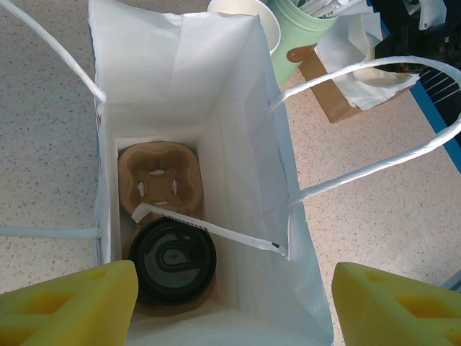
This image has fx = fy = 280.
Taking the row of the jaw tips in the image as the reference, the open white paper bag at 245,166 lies above it.
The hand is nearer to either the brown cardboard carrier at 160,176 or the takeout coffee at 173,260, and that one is the takeout coffee.
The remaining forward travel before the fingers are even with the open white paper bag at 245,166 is 14.7 cm.
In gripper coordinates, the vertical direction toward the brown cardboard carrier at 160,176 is down.
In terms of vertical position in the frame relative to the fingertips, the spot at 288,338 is further down.
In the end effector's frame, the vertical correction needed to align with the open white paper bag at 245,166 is 3.0 cm down.
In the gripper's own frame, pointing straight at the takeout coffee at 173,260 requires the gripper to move down.
